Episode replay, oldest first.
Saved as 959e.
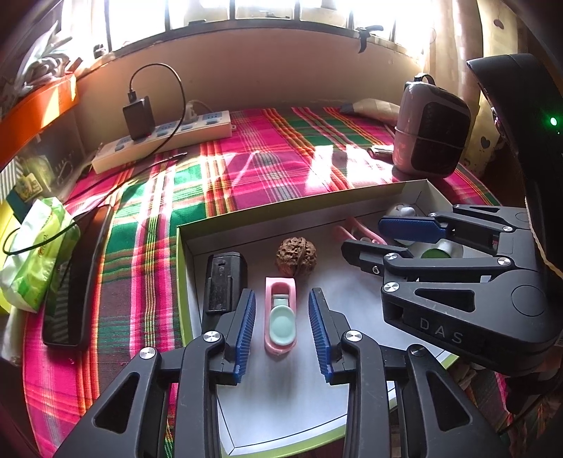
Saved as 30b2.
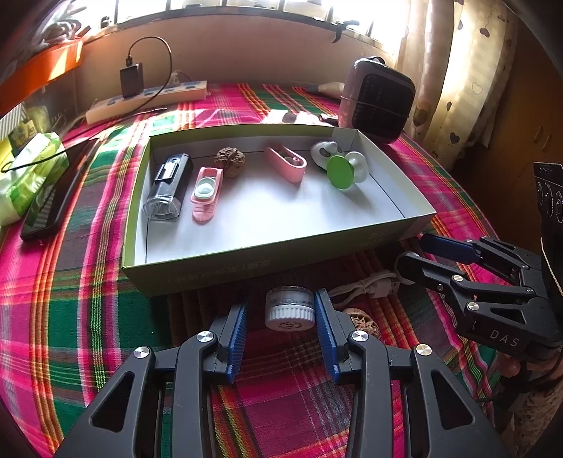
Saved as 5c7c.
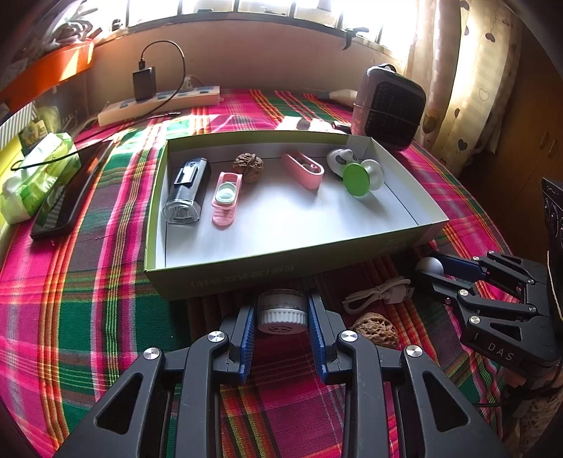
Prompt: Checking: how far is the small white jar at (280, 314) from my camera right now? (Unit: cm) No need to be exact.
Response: 10

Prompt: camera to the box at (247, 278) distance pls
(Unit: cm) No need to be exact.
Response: 12

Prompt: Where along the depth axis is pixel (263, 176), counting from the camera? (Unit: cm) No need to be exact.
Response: 20

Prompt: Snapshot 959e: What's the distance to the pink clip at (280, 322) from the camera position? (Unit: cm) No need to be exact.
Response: 11

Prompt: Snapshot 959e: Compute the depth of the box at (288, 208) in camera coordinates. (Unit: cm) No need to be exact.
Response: 16

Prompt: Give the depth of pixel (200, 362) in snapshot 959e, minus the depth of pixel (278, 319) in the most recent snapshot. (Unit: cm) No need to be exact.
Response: -4

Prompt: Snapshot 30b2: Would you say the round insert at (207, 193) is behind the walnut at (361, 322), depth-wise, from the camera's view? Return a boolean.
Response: true

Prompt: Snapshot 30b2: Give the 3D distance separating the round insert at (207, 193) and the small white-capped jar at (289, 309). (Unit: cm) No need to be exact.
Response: 9

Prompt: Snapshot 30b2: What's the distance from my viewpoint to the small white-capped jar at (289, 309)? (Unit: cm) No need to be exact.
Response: 11

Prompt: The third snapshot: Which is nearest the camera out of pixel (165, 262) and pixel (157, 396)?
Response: pixel (157, 396)

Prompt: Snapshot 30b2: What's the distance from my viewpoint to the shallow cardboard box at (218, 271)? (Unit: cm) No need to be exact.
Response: 11

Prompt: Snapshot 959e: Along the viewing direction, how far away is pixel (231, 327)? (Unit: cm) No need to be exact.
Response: 9

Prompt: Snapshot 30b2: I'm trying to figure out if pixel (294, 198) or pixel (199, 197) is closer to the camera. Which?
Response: pixel (199, 197)

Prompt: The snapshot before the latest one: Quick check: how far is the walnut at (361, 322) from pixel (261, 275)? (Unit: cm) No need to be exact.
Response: 7

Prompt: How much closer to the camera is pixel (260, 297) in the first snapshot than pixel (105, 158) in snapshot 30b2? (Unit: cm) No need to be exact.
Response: 4

